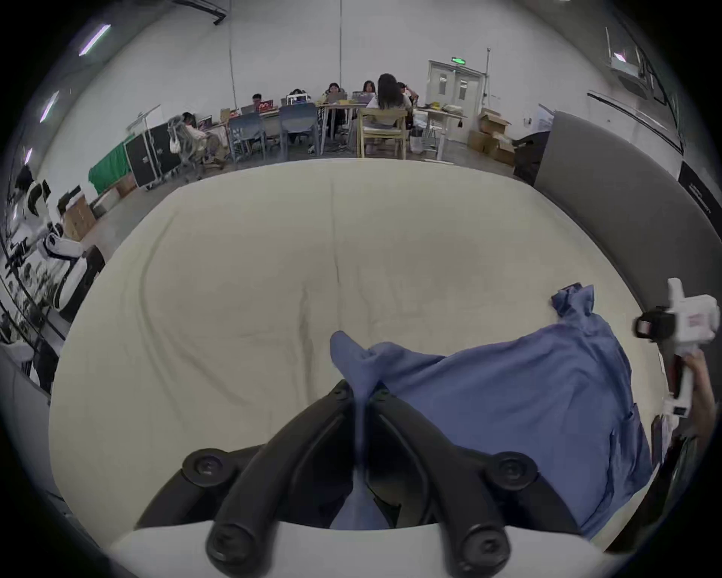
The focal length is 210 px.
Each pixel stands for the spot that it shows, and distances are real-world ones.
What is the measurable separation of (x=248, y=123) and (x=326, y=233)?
305.8 cm

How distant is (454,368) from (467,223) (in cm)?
43.7

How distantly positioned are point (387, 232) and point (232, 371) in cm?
38.0

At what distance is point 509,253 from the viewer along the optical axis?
0.423 metres

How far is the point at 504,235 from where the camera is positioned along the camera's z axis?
18.66 inches

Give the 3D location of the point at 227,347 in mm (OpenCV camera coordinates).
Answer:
(-190, 81, 259)

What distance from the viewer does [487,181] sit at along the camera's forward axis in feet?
2.520

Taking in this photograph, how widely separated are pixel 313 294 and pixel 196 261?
300mm

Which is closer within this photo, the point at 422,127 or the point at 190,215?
the point at 190,215

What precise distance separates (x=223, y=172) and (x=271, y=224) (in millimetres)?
3225

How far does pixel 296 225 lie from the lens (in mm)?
456

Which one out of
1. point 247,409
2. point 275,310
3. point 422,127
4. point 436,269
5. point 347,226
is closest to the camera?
point 247,409

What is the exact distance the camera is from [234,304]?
307 millimetres

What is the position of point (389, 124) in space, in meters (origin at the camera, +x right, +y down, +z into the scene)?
(0.331, -2.002, 2.073)

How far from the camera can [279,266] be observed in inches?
14.45

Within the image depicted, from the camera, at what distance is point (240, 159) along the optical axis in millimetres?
2879

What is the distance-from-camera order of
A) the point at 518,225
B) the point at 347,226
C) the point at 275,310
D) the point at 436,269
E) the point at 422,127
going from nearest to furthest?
1. the point at 275,310
2. the point at 436,269
3. the point at 347,226
4. the point at 518,225
5. the point at 422,127

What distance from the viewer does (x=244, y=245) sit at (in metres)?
0.408

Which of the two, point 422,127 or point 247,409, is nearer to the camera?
point 247,409

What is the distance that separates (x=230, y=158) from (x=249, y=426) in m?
4.319

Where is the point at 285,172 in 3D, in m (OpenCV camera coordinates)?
(-0.299, -0.463, 0.729)

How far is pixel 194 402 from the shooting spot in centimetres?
20.1

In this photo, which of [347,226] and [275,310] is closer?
[275,310]
